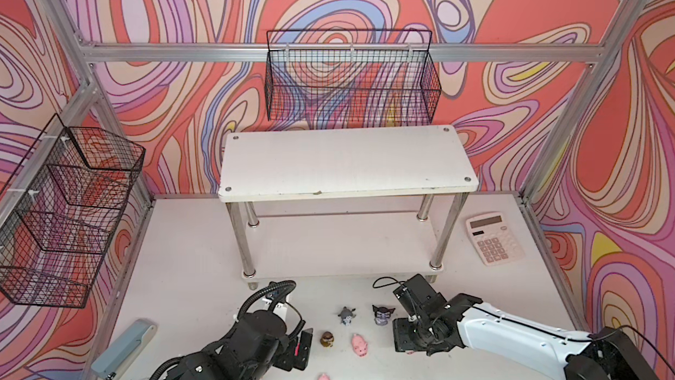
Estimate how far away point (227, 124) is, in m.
1.084
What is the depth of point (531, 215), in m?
1.251
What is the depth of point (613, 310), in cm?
91.2
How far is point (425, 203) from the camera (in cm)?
104.6
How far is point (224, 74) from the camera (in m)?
0.977
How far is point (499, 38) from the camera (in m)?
0.919
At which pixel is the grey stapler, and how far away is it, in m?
(127, 347), 0.870 m
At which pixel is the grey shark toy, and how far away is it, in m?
(347, 315), 0.936 m
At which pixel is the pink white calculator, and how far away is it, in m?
(494, 240), 1.098 m
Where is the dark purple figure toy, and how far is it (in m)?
(381, 313), 0.920 m
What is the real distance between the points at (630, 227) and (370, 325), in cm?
60.2
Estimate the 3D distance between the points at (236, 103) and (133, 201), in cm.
45.9
